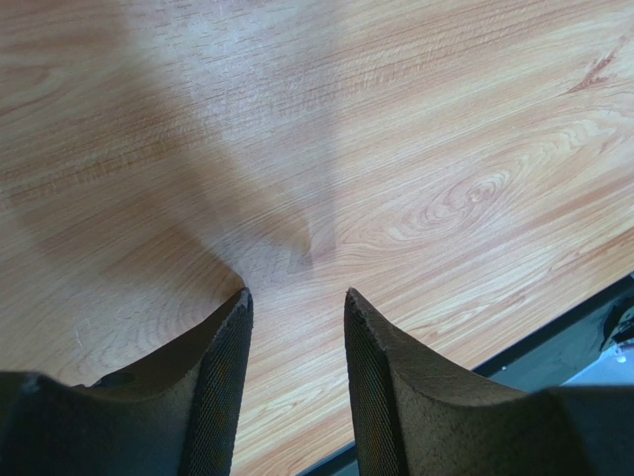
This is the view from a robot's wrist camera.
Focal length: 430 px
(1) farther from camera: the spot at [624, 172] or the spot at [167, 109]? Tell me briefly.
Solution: The spot at [624, 172], it's more distant.
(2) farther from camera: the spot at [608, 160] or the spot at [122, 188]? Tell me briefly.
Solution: The spot at [608, 160], it's more distant.
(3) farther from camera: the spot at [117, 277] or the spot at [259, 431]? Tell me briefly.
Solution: The spot at [259, 431], it's more distant.
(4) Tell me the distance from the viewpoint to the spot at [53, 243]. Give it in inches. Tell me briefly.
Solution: It's 4.1 inches away.
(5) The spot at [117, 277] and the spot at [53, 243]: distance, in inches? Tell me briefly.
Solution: Roughly 0.8 inches in a straight line.
